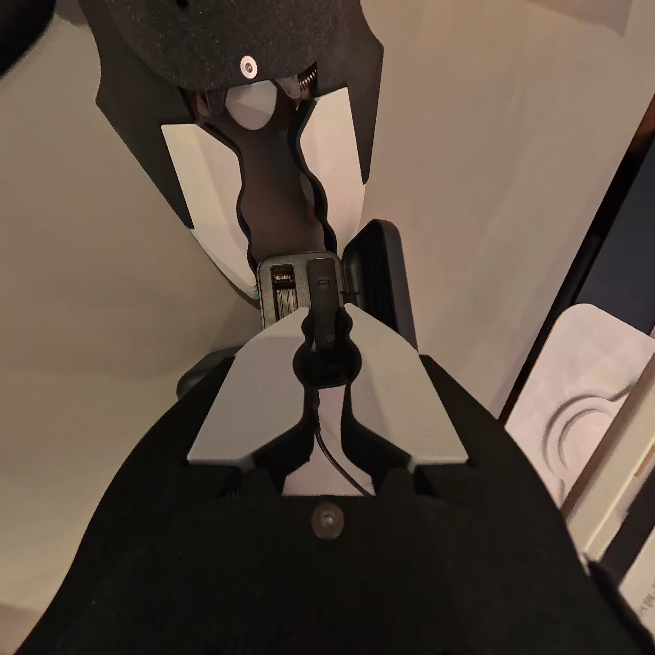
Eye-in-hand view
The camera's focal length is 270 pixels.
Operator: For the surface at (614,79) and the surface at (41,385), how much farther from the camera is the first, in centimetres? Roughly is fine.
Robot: approx. 4 cm
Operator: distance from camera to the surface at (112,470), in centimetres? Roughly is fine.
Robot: approx. 20 cm
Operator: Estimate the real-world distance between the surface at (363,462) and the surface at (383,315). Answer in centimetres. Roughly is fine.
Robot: approx. 8 cm
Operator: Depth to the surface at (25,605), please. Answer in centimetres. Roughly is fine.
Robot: approx. 20 cm
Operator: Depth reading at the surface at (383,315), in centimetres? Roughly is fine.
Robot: approx. 13 cm
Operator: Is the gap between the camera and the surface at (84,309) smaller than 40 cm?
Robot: yes
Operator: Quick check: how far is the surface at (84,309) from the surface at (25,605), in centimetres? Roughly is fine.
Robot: approx. 22 cm
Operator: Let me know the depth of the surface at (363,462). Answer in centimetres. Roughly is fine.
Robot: approx. 7 cm
